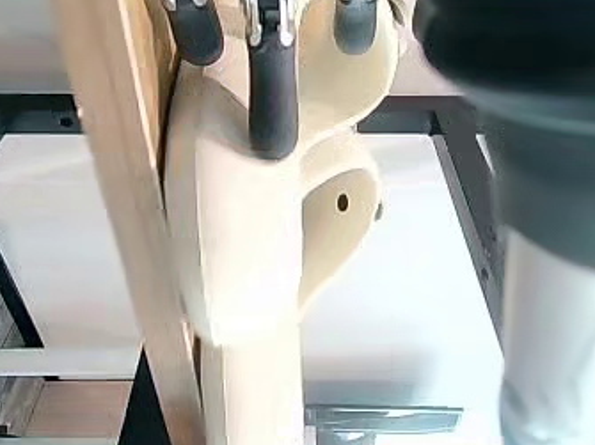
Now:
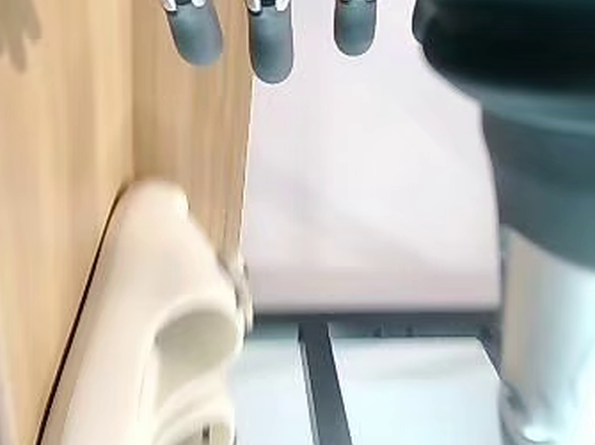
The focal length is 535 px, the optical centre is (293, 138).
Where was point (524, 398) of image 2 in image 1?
on the gripper
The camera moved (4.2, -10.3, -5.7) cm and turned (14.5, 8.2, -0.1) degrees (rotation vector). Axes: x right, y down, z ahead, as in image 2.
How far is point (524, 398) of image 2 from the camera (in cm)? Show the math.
Match in image 1: it moves with the camera, so can't triangulate
Depth by eye ≈ 8.0 cm
